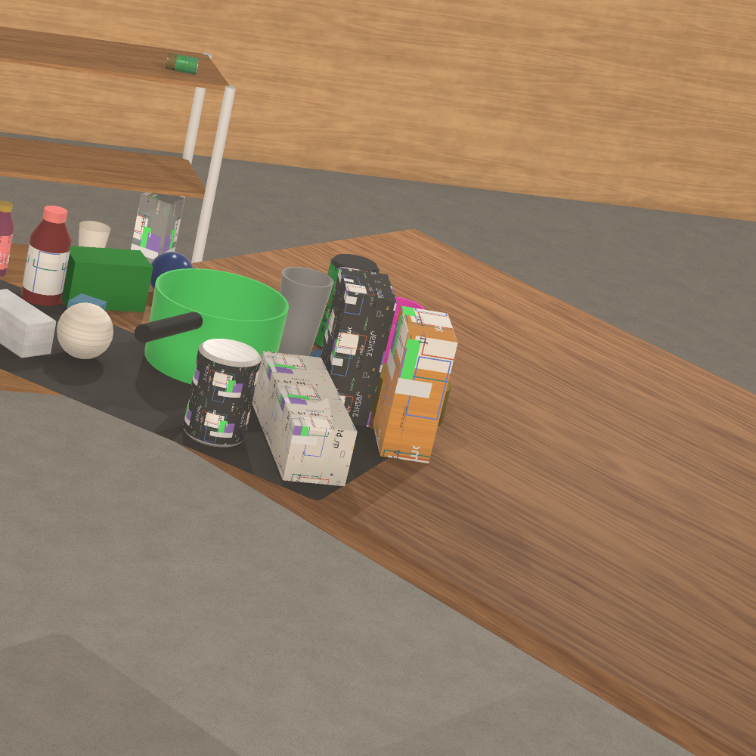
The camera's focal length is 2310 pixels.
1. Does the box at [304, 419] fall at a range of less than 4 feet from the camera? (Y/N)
N
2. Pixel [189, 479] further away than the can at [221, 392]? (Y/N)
Y
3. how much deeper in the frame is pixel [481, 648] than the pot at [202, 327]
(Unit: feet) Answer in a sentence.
The front-to-back separation from the pot at [202, 327] back to pixel [481, 648] is 4.2 feet.
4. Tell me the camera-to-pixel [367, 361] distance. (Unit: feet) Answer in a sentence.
The z-distance from the camera to pixel [367, 361] is 9.3 feet.
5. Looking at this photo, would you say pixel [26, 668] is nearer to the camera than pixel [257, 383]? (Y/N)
N
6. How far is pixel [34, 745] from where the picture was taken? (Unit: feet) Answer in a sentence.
The camera is separated from pixel [34, 745] by 11.5 feet.
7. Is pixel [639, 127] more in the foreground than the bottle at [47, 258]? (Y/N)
N
